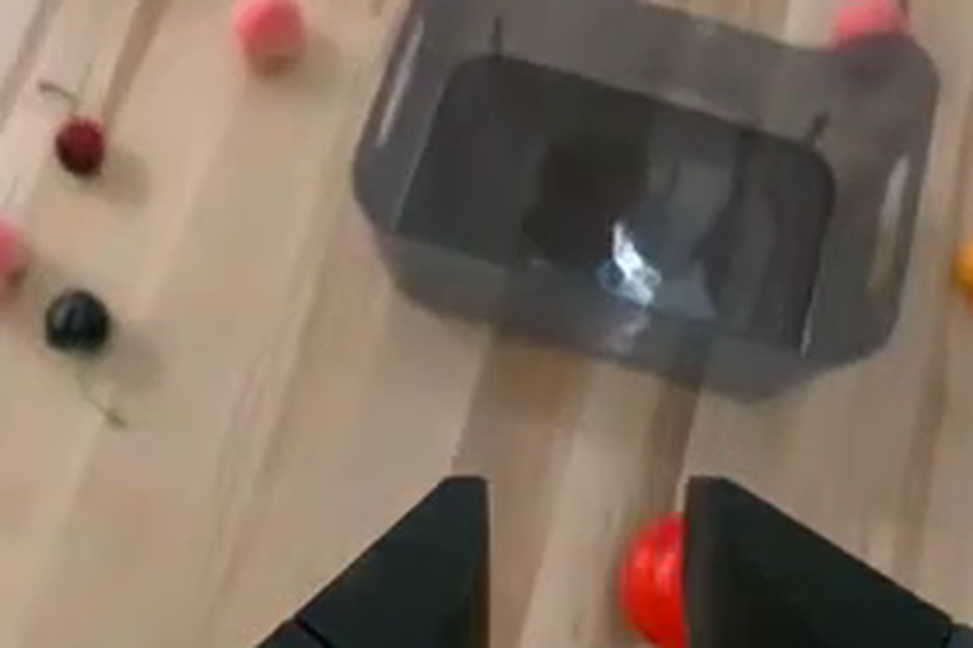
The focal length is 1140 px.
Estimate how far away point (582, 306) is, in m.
0.403
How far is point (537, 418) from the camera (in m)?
0.454
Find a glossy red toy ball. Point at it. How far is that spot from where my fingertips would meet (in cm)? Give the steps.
Where the fingertips would meet: pixel (606, 539), depth ≈ 11.0 cm
Glossy red toy ball: pixel (652, 551), depth ≈ 41.2 cm
Forward = object depth - fingertip depth = 41.2 - 11.0 = 30.2 cm
Right of the fingertips ≈ 4.5 cm
Down from the fingertips ≈ 5.8 cm
Straight-line distance = √(forward² + right² + down²) = √(30.2² + 4.5² + 5.8²) = 31.1 cm
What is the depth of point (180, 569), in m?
0.425
